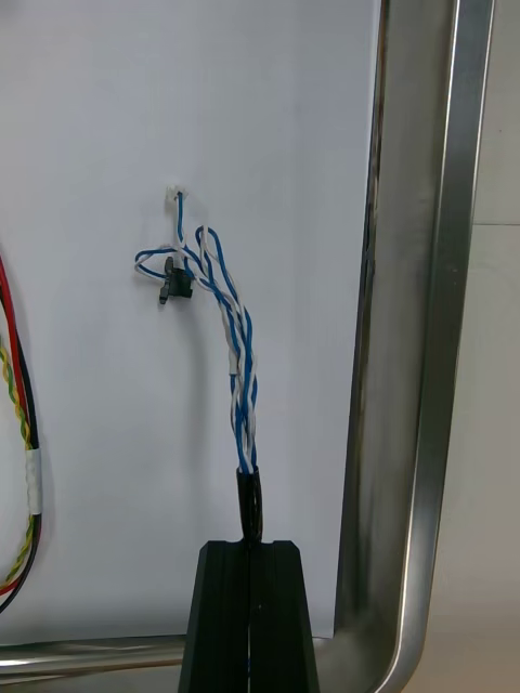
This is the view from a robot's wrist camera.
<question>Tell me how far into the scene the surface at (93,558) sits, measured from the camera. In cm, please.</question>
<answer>16.2 cm.</answer>
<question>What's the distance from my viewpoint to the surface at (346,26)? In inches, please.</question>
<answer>5.2 in.</answer>
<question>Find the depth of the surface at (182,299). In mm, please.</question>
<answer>145 mm.</answer>
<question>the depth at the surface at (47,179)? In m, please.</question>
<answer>0.132 m.</answer>
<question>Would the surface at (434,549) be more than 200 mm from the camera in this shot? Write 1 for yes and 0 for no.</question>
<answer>0</answer>
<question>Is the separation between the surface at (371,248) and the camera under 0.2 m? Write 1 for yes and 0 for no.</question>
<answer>1</answer>
